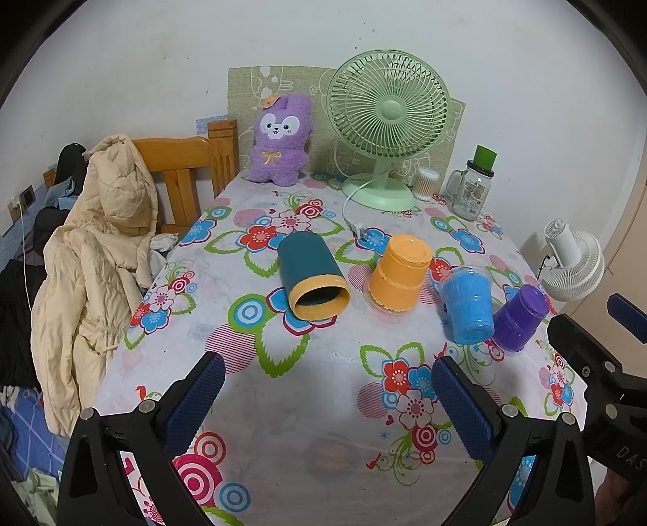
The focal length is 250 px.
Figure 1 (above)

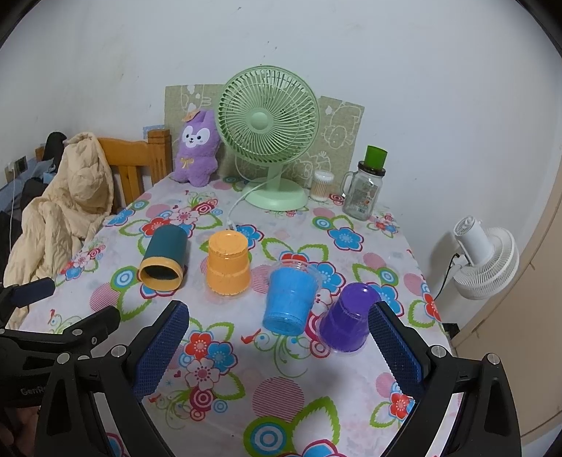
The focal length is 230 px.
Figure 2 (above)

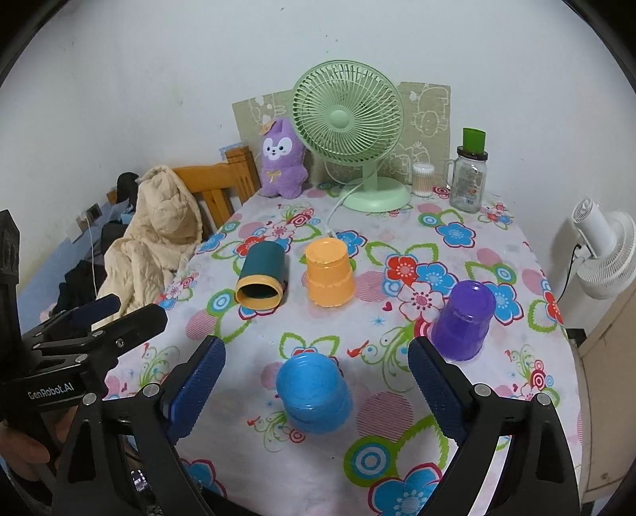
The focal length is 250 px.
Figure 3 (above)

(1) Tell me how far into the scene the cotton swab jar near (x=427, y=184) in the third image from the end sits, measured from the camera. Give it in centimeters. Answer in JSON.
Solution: {"estimate_cm": 54.0}
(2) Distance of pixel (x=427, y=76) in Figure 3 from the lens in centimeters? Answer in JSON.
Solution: {"estimate_cm": 39.4}
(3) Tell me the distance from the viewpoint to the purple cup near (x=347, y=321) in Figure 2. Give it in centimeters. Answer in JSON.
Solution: {"estimate_cm": 22.9}
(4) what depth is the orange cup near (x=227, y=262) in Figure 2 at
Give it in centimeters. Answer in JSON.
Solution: {"estimate_cm": 27.8}
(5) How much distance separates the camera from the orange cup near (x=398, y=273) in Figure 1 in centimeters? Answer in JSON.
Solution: {"estimate_cm": 26.1}
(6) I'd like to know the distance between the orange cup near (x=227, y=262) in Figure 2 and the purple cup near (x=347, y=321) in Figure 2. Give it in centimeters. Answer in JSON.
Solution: {"estimate_cm": 16.2}
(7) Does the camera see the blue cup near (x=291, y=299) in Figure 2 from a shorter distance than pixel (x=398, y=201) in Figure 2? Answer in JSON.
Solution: {"estimate": true}
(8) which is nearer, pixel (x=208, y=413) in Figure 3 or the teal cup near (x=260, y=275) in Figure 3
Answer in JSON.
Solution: {"estimate": "pixel (x=208, y=413) in Figure 3"}
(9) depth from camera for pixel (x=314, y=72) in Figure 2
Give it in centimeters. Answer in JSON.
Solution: {"estimate_cm": 49.6}
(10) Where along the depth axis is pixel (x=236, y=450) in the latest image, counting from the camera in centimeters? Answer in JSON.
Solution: {"estimate_cm": 20.1}
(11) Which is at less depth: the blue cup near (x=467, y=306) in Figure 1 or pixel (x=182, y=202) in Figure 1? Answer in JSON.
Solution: {"estimate": "blue cup near (x=467, y=306) in Figure 1"}
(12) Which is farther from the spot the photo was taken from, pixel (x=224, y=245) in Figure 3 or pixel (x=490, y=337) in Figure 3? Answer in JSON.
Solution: {"estimate": "pixel (x=224, y=245) in Figure 3"}
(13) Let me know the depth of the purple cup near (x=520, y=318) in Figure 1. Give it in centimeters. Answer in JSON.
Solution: {"estimate_cm": 23.5}
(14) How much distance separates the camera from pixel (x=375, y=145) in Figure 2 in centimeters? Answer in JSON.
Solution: {"estimate_cm": 58.5}
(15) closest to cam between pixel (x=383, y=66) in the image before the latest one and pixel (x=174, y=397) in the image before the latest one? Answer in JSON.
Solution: {"estimate": "pixel (x=174, y=397) in the image before the latest one"}
